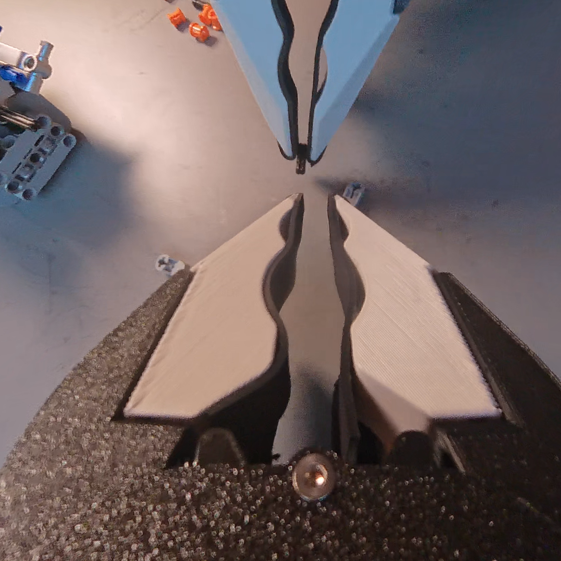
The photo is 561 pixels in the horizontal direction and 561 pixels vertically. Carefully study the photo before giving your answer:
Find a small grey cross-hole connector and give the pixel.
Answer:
(354, 192)

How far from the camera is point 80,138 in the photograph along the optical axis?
20.6 cm

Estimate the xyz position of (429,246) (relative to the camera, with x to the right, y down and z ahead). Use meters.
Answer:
(0.065, -0.015, 0.153)

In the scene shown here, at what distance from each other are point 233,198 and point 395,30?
124mm

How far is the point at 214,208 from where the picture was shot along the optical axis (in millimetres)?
180

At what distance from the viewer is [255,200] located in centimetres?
17.6

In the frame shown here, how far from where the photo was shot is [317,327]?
157 millimetres

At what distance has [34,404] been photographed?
0.582 ft

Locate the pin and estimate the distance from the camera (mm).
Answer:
[300,165], 162 mm

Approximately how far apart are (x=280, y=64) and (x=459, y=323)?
107 mm

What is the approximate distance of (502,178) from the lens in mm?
151

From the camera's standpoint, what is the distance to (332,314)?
15.7 cm

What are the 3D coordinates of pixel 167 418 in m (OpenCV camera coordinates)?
(-0.018, 0.023, 0.069)

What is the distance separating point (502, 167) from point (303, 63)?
0.11 m

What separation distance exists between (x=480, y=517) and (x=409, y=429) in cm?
1.8

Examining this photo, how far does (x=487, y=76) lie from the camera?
0.16 meters
